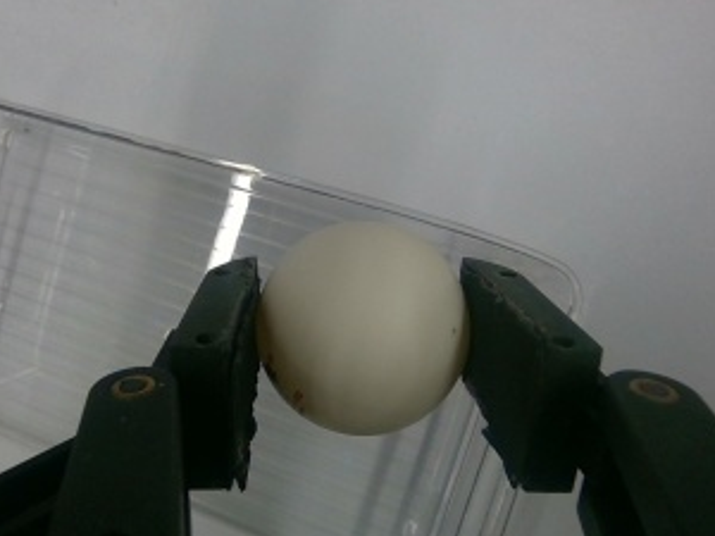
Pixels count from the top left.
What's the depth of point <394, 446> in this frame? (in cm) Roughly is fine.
about 23 cm
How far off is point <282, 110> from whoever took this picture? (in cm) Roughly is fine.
about 23 cm
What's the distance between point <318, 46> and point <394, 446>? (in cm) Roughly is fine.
about 18 cm
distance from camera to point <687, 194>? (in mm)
about 211 mm
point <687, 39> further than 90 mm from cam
yes
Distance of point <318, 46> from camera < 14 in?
yes
